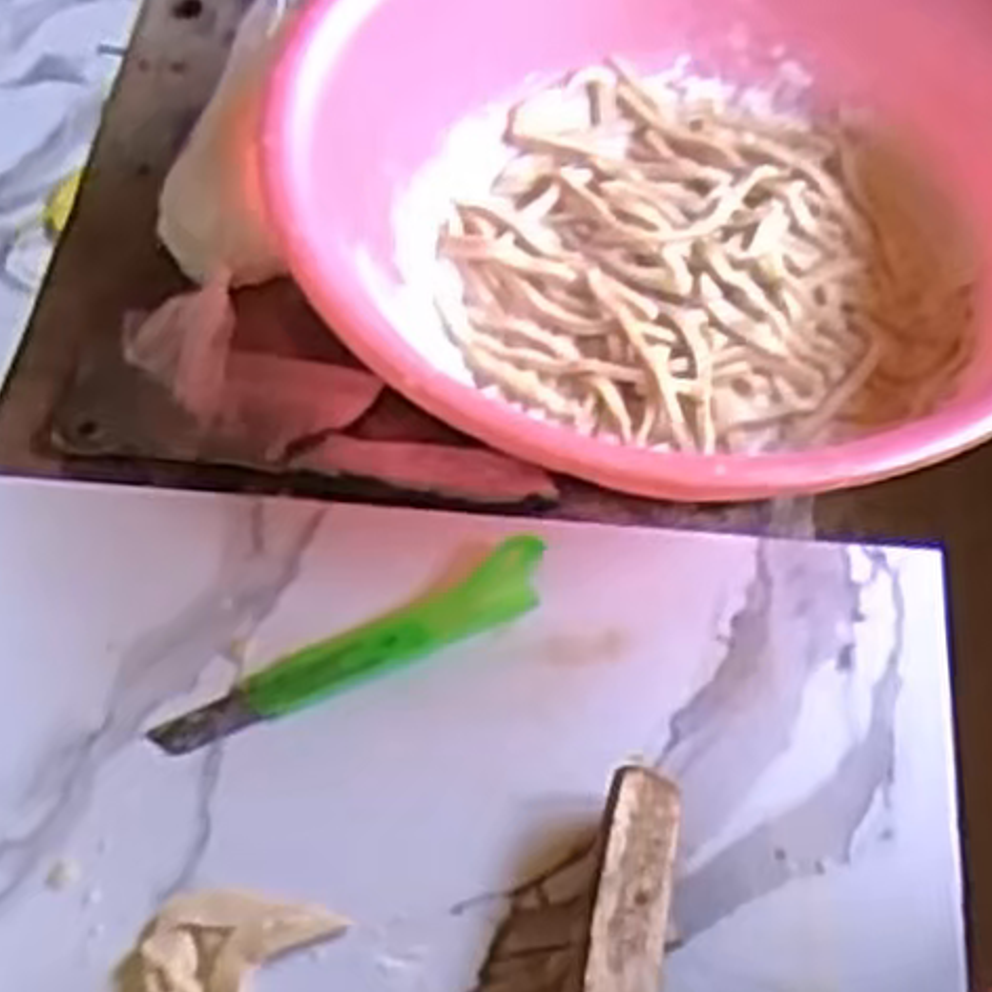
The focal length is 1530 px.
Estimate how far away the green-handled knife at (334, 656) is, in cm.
66.9
